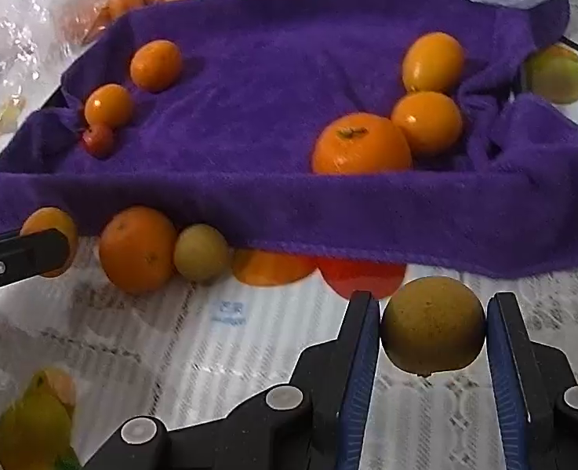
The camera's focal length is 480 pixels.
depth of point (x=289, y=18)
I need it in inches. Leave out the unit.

13.4

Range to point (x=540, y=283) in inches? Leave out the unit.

6.7

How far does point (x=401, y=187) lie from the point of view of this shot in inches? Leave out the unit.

6.9

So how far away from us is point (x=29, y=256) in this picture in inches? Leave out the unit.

7.8

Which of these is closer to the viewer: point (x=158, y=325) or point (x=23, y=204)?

point (x=158, y=325)

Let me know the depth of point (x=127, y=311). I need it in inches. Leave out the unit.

8.9

